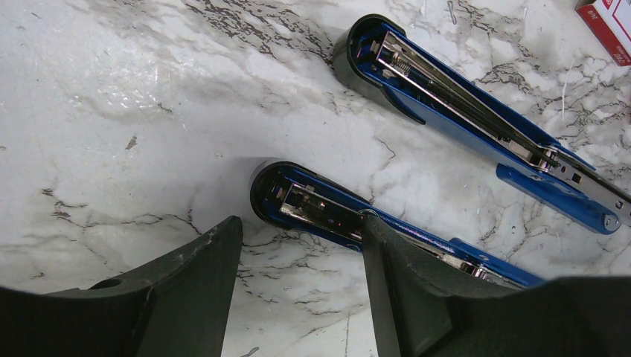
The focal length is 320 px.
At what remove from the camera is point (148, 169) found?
0.446ft

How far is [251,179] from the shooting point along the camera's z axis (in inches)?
6.00

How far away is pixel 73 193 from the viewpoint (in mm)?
128

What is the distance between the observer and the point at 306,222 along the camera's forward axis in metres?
0.146

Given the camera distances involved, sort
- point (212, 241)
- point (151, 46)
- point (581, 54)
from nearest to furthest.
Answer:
point (212, 241)
point (151, 46)
point (581, 54)

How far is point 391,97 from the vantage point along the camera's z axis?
15.0cm

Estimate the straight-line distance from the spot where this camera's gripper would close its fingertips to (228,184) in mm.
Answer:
39

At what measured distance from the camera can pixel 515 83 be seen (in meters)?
0.200

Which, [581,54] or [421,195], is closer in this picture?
[421,195]

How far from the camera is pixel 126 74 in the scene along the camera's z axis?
0.126 metres

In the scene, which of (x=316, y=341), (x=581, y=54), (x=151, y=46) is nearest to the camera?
(x=151, y=46)

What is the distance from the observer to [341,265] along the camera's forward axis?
0.595 feet

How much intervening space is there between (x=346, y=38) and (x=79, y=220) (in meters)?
0.132

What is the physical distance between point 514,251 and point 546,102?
10.6 cm

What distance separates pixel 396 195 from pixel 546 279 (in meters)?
0.170

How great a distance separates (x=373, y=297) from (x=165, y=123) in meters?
0.110

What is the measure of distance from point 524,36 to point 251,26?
0.167 meters

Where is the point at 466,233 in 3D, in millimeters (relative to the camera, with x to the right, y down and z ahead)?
(97, 34, 212)

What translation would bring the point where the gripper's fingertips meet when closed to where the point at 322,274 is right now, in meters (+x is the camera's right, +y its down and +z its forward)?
(0.010, 0.032, 0.029)

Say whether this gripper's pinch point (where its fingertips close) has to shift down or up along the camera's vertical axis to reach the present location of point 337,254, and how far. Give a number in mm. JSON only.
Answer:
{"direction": "down", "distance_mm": 22}

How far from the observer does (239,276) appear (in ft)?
0.527

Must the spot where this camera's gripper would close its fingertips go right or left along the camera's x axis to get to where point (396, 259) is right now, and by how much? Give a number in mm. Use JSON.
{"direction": "right", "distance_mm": 29}

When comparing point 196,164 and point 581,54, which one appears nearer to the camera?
point 196,164

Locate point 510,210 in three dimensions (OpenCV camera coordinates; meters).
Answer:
(0.133, 0.020, 0.223)

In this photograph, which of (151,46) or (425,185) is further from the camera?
(425,185)

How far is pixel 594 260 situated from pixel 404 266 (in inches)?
11.41

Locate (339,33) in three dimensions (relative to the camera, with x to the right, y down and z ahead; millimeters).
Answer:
(10, -71, 154)
